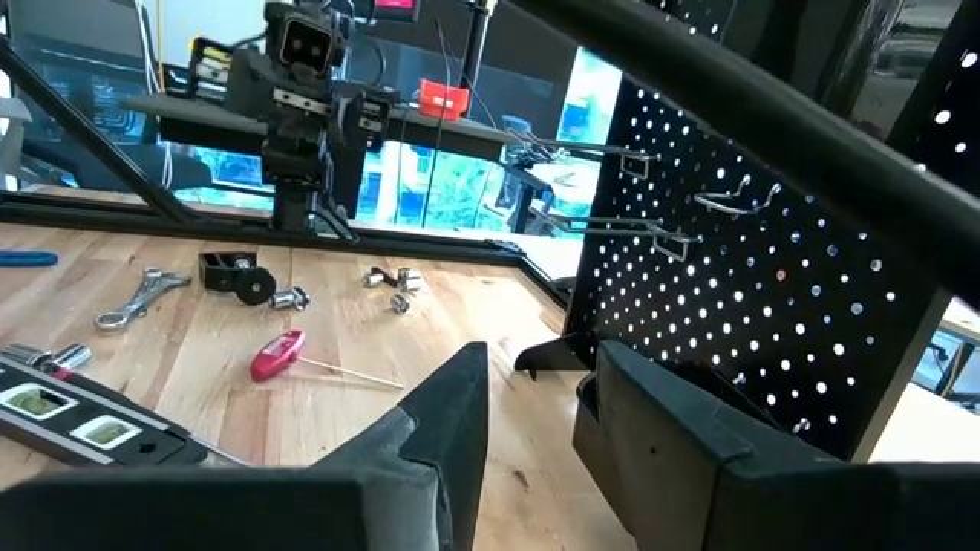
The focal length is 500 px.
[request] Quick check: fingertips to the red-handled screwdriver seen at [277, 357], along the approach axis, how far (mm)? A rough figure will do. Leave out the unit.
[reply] 270
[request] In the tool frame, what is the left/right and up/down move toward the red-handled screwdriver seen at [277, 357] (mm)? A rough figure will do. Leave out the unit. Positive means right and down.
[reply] (-198, 153)
